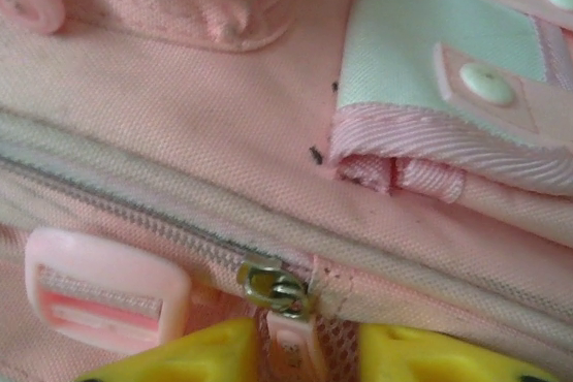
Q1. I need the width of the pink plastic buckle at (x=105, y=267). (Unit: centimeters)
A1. 3.2 centimeters.

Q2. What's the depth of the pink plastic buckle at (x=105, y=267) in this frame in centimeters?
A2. 7.5 centimeters.

